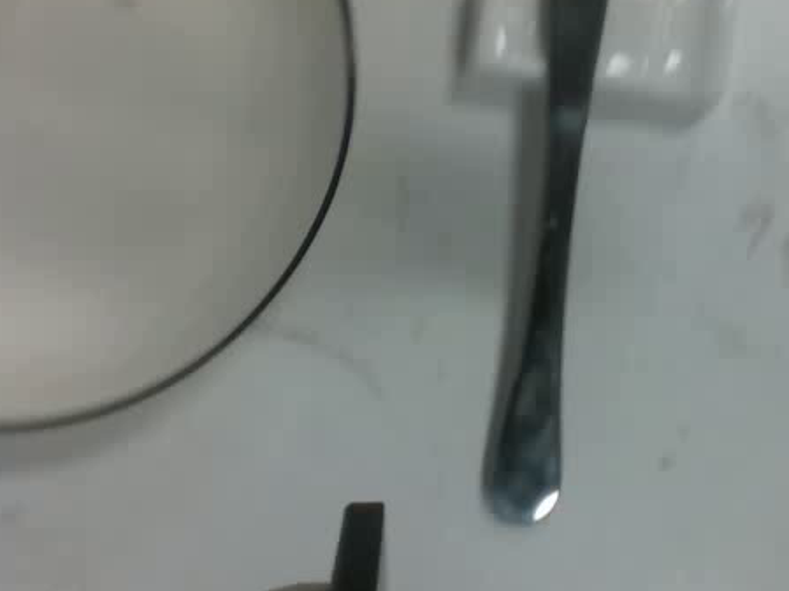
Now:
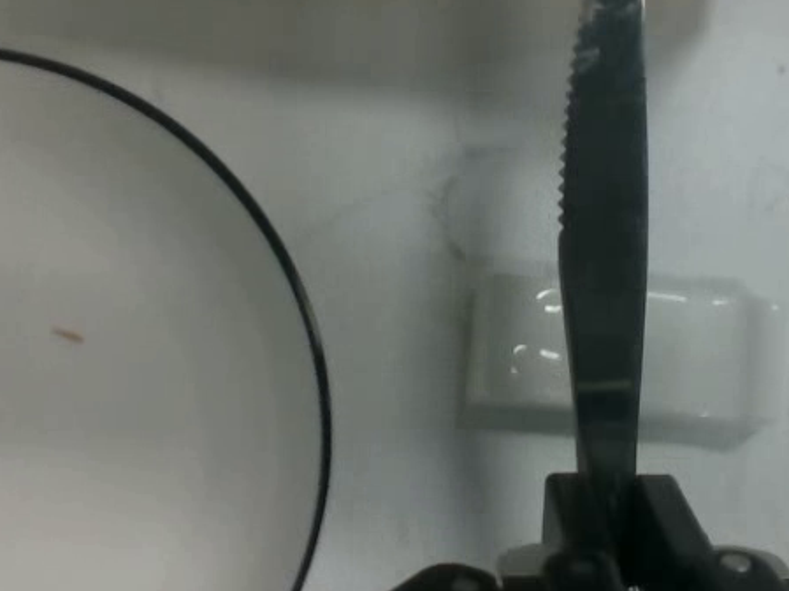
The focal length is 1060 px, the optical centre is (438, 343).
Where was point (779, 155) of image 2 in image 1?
out of view
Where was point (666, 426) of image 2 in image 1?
[631, 103]
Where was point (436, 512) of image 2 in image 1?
[431, 168]
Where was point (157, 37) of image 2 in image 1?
out of view
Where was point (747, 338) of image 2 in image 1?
[706, 26]
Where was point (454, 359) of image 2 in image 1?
[452, 37]
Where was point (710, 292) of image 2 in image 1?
out of view
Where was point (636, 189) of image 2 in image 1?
out of view
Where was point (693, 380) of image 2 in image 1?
[657, 60]
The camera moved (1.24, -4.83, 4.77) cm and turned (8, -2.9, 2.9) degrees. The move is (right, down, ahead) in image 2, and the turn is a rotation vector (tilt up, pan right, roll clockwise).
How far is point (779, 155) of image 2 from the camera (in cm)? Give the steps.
Same point in image 1: out of view, so can't triangulate
Estimated depth ≈ 27.0 cm
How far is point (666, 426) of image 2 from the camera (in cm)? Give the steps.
Same point in image 1: (631, 103)
Lens distortion: small
With the camera's turn undone = (631, 103) rotated by (-8, 2.9, -2.9) degrees = (674, 243)
Parallax in y = 243 - 426 = -183 px
Pixels from centre = 243 - 343 = -100 px
Depth = (focal length * move down - pixels from centre * move ahead) / parallax = (1060 * (-4.83) - (-100) * 4.77) / (-183) = (-5119.8 - (-477)) / (-183) = -4642.8 / (-183) = 25.4 cm
